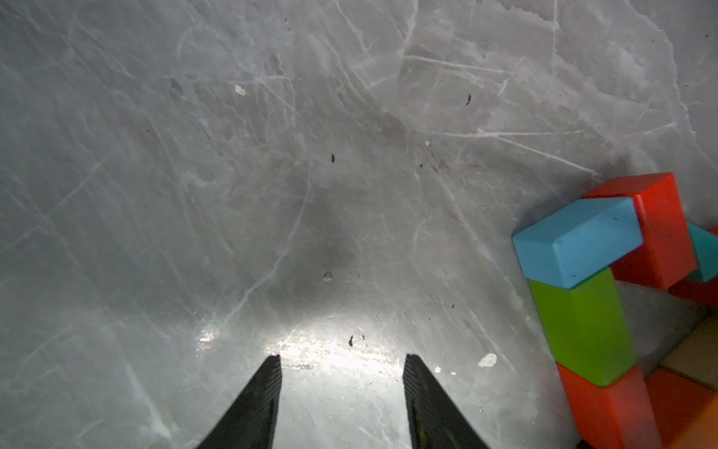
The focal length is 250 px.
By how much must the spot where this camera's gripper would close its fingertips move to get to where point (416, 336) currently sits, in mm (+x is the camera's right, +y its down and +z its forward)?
(40, 14, 60)

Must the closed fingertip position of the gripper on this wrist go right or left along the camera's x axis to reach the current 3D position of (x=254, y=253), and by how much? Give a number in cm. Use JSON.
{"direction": "left", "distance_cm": 5.3}

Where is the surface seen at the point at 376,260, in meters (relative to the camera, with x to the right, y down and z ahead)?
(0.015, 0.020, 0.148)

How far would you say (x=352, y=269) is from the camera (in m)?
0.146

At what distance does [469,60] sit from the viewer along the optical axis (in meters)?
0.152

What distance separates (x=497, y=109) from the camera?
156 mm

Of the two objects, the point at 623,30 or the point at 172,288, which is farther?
the point at 623,30

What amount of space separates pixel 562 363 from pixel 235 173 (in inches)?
9.25

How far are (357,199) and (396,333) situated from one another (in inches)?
3.13

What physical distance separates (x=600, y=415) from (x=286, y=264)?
215 mm

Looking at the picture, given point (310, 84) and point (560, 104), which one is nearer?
point (310, 84)

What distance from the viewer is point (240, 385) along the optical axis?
0.455 feet

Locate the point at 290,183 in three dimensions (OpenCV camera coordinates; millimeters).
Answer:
(-34, -21, 138)

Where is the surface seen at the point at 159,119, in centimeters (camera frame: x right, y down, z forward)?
(-9.6, -4.9, 12.6)

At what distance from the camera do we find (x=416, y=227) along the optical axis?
152 mm

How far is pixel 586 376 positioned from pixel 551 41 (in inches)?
7.80

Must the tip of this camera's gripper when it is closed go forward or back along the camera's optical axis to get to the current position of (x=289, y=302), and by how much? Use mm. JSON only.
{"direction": "forward", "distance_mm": 46}

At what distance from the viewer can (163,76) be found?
0.125 meters

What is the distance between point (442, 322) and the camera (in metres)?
0.158

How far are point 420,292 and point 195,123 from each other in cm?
15.2

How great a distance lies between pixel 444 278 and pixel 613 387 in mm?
114

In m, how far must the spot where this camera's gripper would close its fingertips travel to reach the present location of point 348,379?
0.065

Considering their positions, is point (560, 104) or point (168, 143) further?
point (560, 104)

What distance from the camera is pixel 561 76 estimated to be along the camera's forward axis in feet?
0.534

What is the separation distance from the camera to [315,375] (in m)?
0.146
